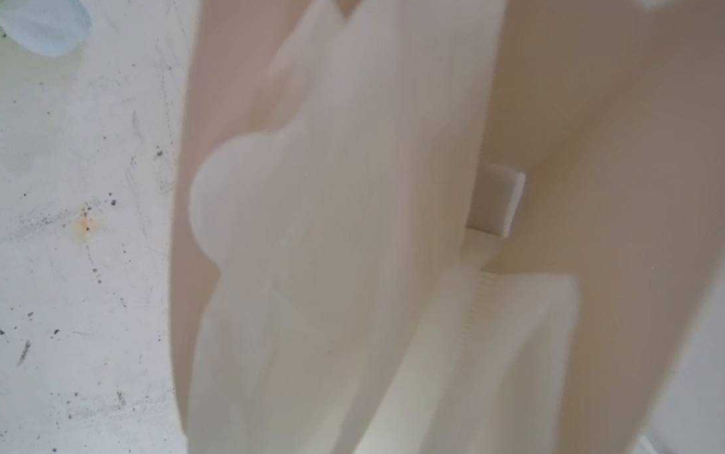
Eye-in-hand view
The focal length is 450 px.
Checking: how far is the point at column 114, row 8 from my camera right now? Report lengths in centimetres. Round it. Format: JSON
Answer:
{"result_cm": 19}
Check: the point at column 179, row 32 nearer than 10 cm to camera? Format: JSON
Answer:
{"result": false}
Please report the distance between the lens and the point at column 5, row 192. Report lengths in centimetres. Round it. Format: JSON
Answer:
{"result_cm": 18}
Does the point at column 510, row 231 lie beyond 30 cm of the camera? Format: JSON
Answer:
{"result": false}
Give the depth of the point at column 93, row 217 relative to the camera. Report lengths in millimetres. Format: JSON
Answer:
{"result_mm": 174}
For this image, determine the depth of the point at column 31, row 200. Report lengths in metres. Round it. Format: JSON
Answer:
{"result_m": 0.18}
